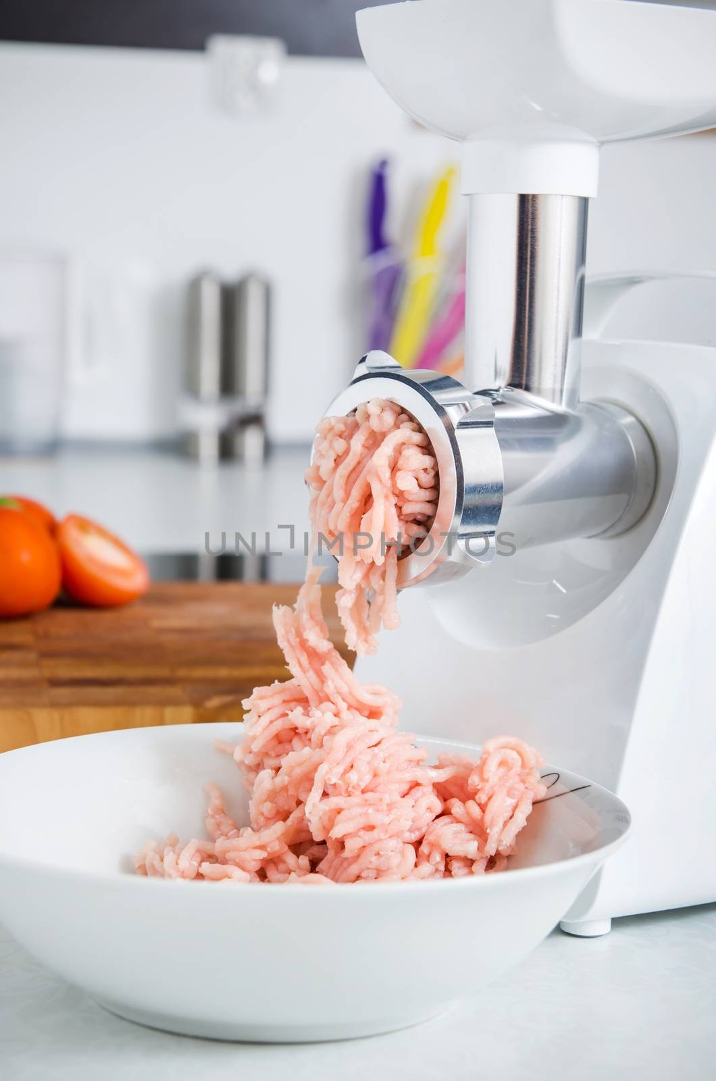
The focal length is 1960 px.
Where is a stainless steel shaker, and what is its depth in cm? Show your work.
Pixel: (226, 369)
Edges: (224, 457), (230, 282)
Size in pixels = √((230 − 224)² + (457 − 282)²) = 175 px
Actual size ≈ 18.6 cm
Distance from the camera = focal length × actual size ÷ size in pixels = 1960 × 18.6 ÷ 175 = 208.3 cm
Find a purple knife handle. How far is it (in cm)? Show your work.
Pixel: (377, 210)
Edges: (371, 254), (383, 159)
Size in pixels = √((383 − 371)² + (254 − 159)²) = 96 px
Actual size ≈ 10.3 cm
Distance from the camera = focal length × actual size ÷ size in pixels = 1960 × 10.3 ÷ 96 = 210.3 cm
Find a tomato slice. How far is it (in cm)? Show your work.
Pixel: (98, 565)
Edges: (59, 525), (135, 599)
Size in pixels = √((135 − 59)² + (599 − 525)²) = 106 px
Actual size ≈ 6.5 cm
Distance from the camera = focal length × actual size ÷ size in pixels = 1960 × 6.5 ÷ 106 = 120.2 cm
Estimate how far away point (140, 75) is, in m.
2.074
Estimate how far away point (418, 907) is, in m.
0.826
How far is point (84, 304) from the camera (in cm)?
210.2
